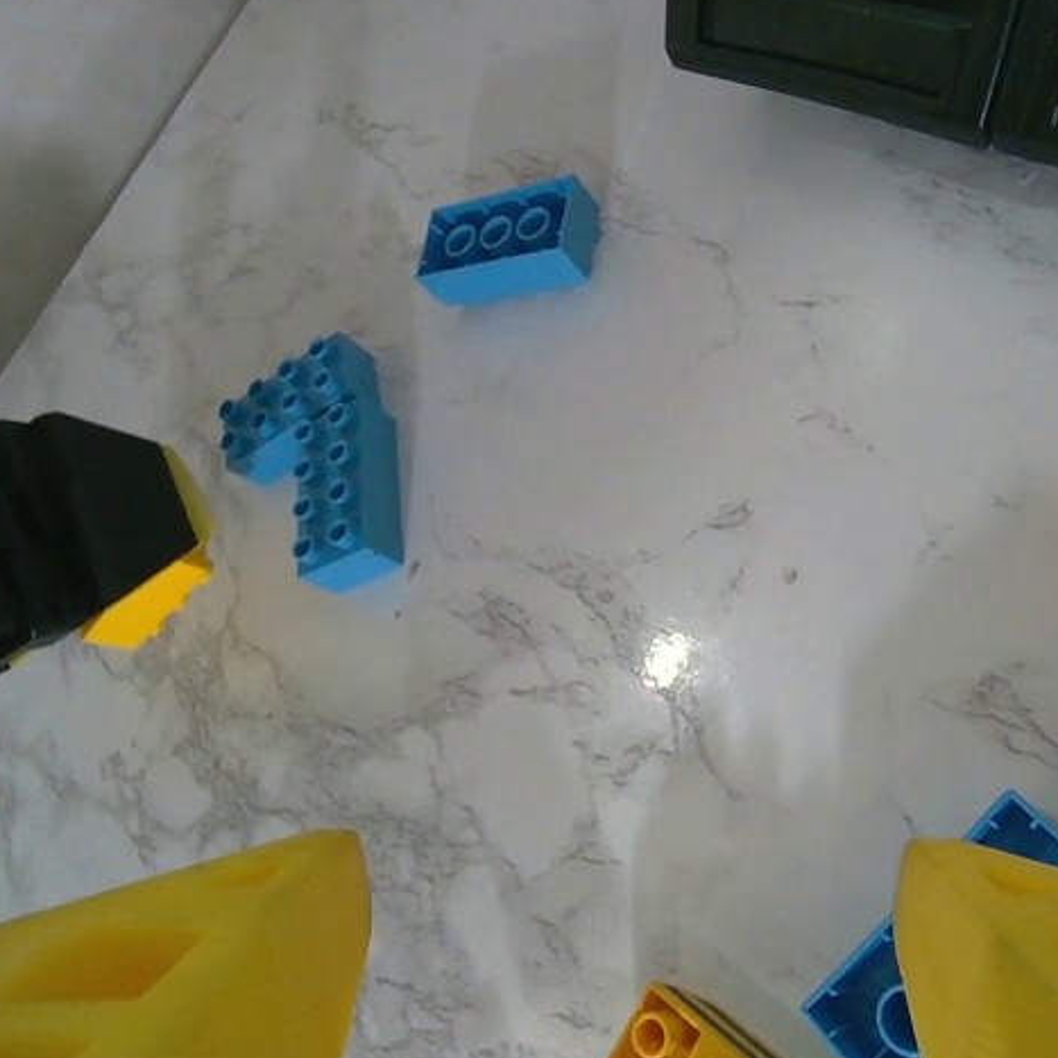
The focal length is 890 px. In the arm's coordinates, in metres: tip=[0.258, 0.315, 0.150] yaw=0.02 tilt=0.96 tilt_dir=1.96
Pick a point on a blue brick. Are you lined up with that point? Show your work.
Blue brick: pixel (868, 997)
Spot straight below the gripper: (903, 921)
Offset right in the picture ≈ -0.004 m
Offset up in the picture ≈ -0.015 m
Picture right, in the arm's axes = (cos(yaw), sin(yaw)) = (cos(0.02), sin(0.02)) = (1.000, 0.020)
Picture up, in the arm's axes = (-sin(yaw), cos(yaw)) = (-0.020, 1.000)
Move = offset right · picture right + offset up · picture up = -0.004 · (1.000, 0.020) + (-0.015) · (-0.020, 1.000) = (-0.004, -0.015) m
Goal = tip + move = (0.258, 0.315) + (-0.004, -0.015) = (0.254, 0.300) m
Length of the move = √((-0.004)² + (-0.015)²) = 0.016 m
Lined up (within 0.02 m)? 0.016 < 0.02, so yes
